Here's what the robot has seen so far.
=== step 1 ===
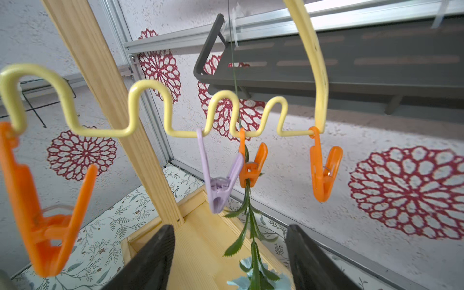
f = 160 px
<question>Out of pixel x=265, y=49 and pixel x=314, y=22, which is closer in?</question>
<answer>pixel x=314, y=22</answer>
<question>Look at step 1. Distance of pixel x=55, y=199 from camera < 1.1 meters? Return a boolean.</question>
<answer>true</answer>
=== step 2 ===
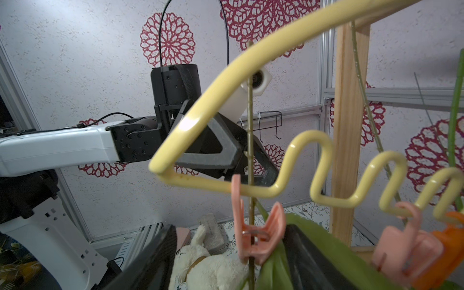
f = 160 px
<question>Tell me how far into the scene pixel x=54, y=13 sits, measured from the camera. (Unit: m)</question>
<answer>0.467</answer>
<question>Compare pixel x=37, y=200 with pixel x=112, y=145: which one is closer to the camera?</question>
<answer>pixel x=112, y=145</answer>
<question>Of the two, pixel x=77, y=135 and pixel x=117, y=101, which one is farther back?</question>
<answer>pixel x=117, y=101</answer>
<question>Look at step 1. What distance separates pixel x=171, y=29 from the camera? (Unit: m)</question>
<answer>0.405</answer>
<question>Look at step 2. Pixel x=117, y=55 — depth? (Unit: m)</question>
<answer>0.517</answer>
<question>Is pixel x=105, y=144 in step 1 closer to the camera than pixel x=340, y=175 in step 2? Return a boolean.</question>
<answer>false</answer>
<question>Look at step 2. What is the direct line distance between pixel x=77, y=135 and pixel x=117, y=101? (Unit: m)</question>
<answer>0.377</answer>
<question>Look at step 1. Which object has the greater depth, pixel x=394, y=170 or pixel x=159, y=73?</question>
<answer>pixel x=159, y=73</answer>
